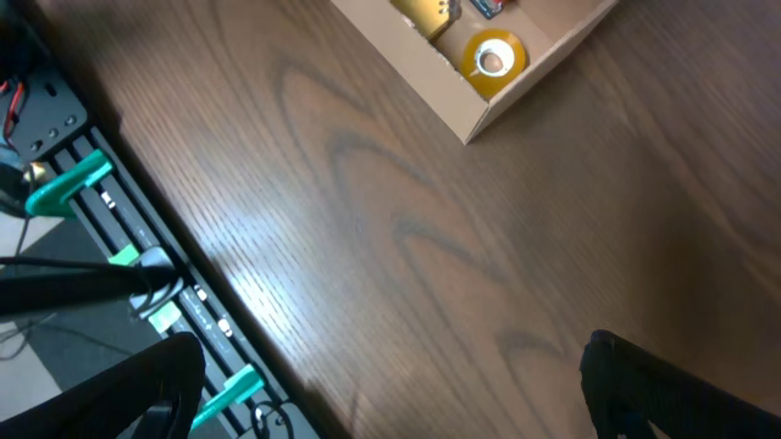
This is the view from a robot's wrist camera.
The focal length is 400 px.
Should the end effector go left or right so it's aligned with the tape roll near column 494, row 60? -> Right.
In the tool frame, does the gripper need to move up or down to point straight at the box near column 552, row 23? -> Up.
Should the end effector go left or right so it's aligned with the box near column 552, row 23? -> Right.
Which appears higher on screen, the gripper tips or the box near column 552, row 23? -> The box near column 552, row 23.
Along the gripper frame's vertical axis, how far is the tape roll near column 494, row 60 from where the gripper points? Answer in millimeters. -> 52 mm up.
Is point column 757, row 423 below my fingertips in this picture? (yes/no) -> Yes.
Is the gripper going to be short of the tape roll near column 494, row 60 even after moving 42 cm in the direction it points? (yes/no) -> No.
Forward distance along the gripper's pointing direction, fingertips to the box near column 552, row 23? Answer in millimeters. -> 340 mm.
